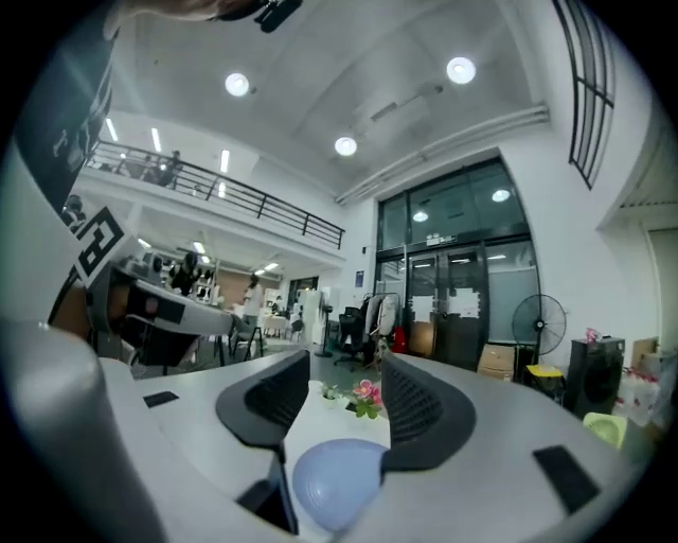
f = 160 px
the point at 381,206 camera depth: 522 cm
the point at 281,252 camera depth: 465 cm
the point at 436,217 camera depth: 363 cm
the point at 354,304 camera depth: 471 cm
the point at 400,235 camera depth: 442 cm
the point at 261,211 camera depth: 384 cm
